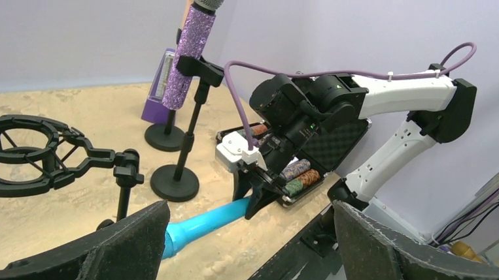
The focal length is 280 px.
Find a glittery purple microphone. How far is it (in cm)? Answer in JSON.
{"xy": [199, 21], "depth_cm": 43.1}
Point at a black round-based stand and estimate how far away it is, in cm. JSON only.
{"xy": [163, 134], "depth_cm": 75.2}
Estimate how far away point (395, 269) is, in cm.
7.9
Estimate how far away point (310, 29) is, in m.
0.915
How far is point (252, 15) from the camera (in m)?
1.034
